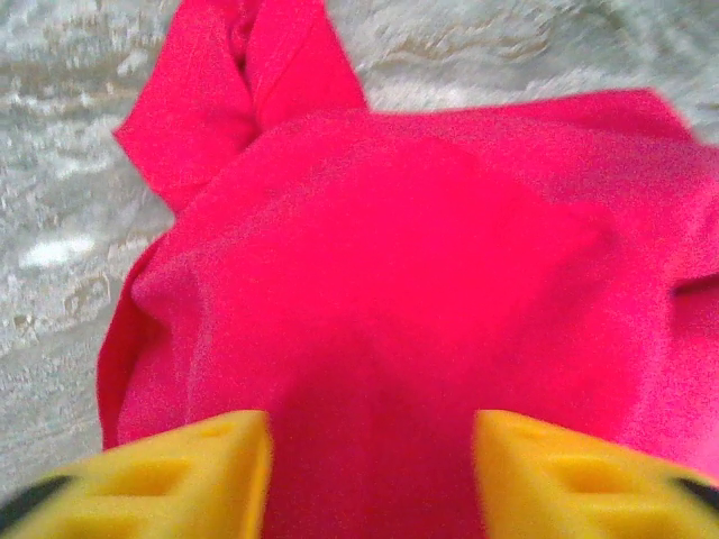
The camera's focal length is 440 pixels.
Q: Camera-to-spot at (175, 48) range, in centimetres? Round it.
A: I'd estimate 20 centimetres.
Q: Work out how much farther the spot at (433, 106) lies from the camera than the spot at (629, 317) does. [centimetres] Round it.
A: 12 centimetres farther.
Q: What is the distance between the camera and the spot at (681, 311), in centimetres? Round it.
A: That's 14 centimetres.
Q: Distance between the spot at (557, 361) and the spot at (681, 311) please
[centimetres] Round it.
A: Best guess: 7 centimetres.
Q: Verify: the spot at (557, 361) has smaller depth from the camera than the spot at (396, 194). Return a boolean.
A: true
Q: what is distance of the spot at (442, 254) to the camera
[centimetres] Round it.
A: Approximately 11 centimetres.
